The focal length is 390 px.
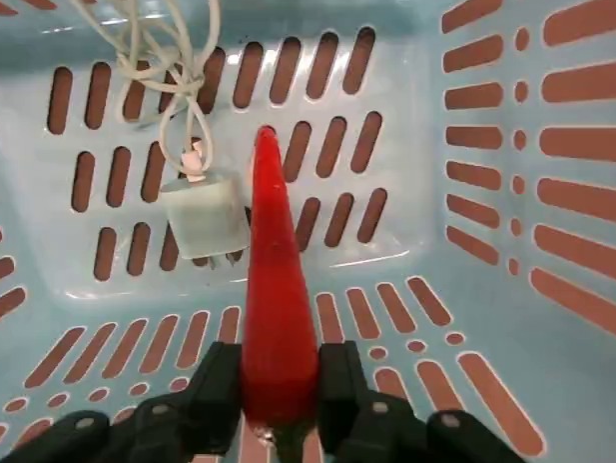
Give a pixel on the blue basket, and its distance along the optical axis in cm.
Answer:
(505, 194), 17.8 cm

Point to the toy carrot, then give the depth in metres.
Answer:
(277, 314), 0.131 metres

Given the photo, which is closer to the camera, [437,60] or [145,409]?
[145,409]

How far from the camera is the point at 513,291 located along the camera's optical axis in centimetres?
17.9

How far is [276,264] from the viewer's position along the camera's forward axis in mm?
150

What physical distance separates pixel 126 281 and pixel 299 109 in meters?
0.158

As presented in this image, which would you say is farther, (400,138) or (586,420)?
(400,138)

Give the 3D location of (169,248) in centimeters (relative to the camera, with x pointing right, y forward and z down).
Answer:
(-9.0, 25.1, 1.1)

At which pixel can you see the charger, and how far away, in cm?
[204,219], 22.0 cm

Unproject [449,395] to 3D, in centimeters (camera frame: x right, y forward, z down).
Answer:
(5.8, 15.6, 6.7)

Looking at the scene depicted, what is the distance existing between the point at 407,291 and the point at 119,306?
186 millimetres

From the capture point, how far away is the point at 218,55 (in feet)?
0.730

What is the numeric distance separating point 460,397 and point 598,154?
10.2 cm

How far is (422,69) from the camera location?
0.227m

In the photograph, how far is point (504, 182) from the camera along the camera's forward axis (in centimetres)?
17.7

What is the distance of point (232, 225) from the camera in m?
0.225

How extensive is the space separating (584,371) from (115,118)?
25.9 cm

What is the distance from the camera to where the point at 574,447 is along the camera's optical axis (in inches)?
4.92

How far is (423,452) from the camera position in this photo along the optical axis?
0.295ft

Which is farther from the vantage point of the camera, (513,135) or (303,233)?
(303,233)
